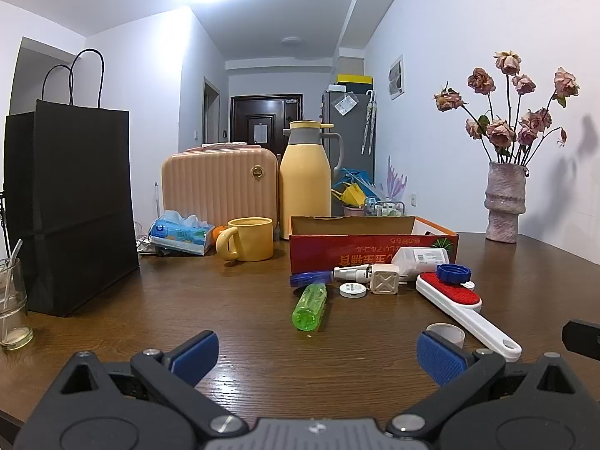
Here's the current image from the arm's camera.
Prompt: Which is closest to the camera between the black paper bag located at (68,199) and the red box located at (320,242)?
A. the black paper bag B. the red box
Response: A

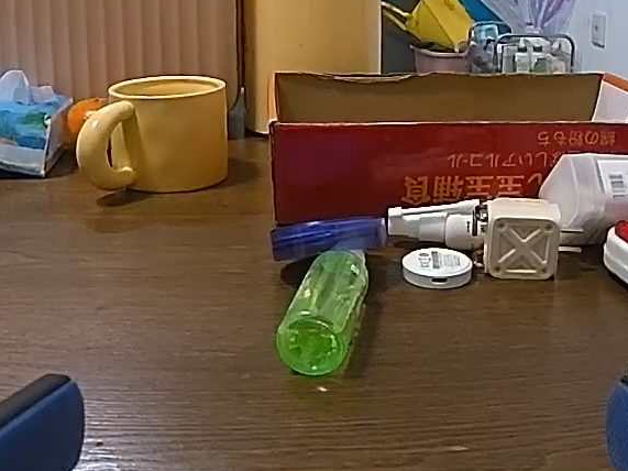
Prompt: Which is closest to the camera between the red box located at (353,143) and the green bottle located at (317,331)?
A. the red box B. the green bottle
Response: B

